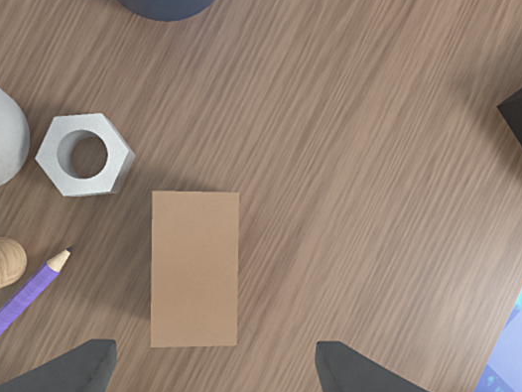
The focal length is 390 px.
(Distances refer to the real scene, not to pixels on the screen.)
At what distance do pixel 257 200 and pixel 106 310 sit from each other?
86 mm

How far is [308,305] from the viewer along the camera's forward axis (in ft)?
0.612

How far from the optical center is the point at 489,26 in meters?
0.204

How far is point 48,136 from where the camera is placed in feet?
0.506

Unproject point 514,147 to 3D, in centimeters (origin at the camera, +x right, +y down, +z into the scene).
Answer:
(12.8, -2.4, 20.4)

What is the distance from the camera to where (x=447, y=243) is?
7.79 inches

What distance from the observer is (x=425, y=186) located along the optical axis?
0.197m

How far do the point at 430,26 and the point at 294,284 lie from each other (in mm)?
143

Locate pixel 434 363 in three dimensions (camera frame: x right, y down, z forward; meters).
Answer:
(0.086, 0.084, 0.196)

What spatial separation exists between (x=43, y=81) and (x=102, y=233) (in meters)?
0.072

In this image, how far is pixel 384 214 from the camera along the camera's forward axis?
0.193 meters

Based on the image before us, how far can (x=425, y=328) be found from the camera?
195 mm

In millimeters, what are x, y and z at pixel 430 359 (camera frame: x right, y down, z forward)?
(85, 82, 195)

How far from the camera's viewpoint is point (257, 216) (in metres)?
0.184

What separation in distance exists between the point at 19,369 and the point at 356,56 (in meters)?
0.213

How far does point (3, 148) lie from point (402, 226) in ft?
0.581

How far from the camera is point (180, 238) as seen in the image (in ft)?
0.486
